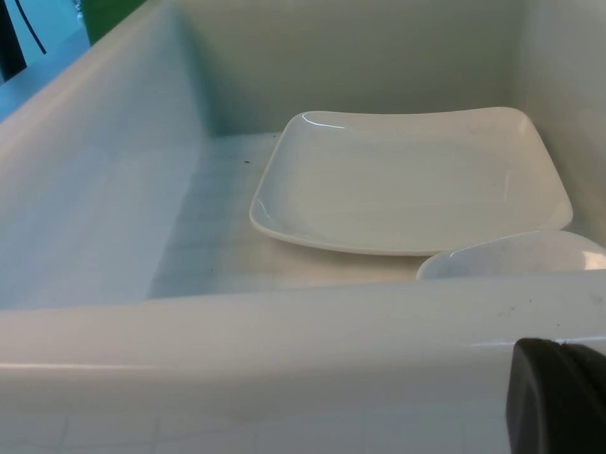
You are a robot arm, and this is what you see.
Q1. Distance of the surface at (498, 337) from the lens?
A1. 0.135 metres

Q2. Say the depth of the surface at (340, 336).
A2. 0.142 metres

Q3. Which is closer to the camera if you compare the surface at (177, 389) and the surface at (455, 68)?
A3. the surface at (177, 389)

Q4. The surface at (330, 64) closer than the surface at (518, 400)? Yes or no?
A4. no

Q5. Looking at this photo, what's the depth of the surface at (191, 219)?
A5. 0.480 metres

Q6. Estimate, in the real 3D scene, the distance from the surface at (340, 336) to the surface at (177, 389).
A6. 0.043 metres

